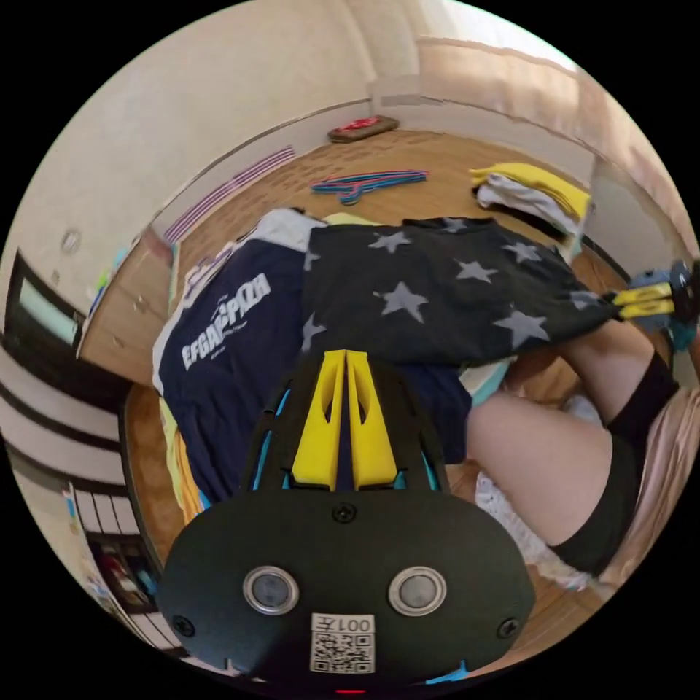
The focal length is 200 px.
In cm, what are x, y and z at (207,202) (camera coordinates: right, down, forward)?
(-111.6, -116.4, 106.0)

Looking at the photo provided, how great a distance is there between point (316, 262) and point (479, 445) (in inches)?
15.78

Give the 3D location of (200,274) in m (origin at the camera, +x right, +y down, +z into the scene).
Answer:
(-0.482, -0.252, 0.510)

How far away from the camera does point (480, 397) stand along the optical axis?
25.3cm

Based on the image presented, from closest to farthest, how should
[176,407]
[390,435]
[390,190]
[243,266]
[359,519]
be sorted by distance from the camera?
[359,519] → [390,435] → [176,407] → [243,266] → [390,190]

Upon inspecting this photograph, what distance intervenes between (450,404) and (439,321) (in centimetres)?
10.9

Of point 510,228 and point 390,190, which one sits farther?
point 390,190

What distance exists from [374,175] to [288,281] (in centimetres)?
61.6

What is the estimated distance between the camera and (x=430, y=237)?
343 mm

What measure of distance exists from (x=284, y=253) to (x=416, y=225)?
0.990ft

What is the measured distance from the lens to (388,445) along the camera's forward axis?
0.071 m

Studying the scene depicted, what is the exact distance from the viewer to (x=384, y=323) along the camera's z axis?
0.275m

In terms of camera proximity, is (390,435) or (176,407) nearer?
(390,435)

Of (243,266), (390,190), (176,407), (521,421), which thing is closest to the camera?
(521,421)

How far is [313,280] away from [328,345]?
13.7 centimetres

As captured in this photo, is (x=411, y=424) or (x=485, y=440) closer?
(x=411, y=424)

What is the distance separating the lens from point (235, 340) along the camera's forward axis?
1.131 feet

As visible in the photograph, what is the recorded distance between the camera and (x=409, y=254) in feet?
1.073

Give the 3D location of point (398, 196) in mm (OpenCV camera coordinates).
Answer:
(145, -505, 532)

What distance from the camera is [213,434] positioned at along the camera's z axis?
0.288m

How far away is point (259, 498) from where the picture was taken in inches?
1.86

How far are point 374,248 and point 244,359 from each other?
0.305 metres

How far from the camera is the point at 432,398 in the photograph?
0.780 ft
